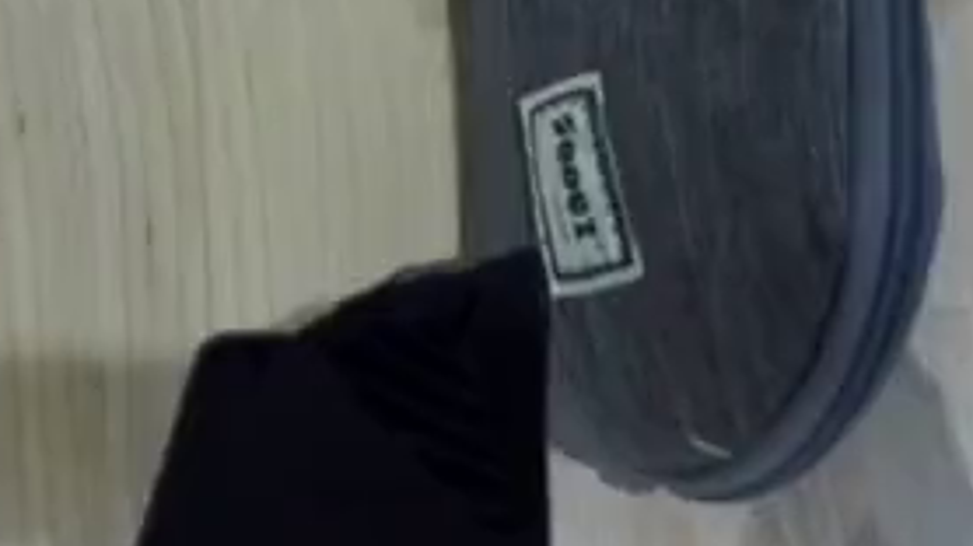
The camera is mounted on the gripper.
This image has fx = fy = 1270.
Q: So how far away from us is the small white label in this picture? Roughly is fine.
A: approximately 22 centimeters
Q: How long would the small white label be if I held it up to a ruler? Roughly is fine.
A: approximately 4 centimeters
